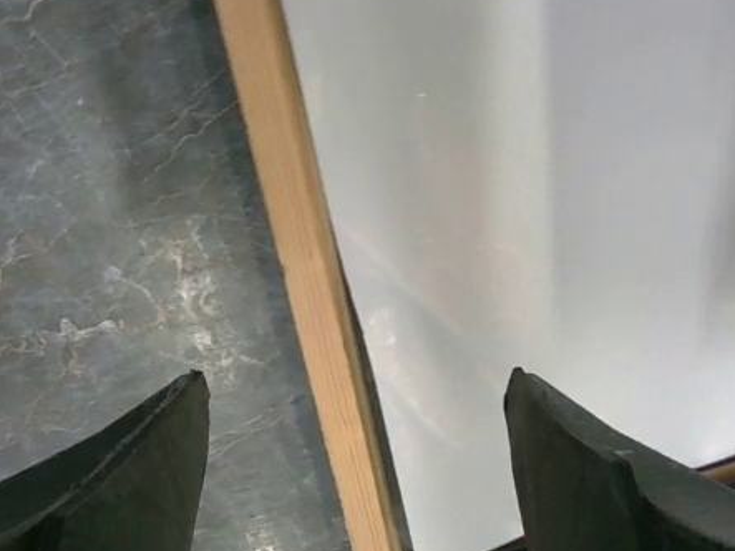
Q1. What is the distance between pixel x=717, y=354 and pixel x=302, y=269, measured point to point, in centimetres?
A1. 19.0 centimetres

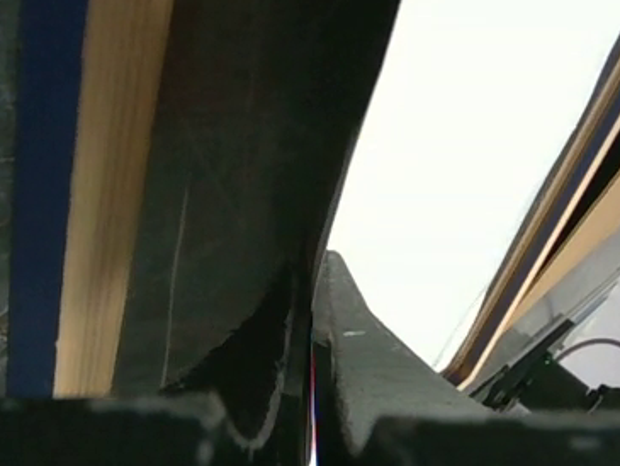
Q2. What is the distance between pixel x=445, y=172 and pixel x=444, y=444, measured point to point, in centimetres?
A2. 26.9 centimetres

